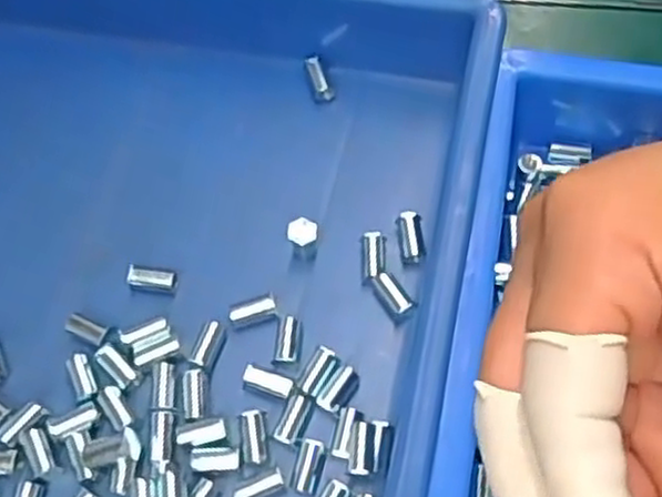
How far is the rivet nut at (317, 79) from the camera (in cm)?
34.0
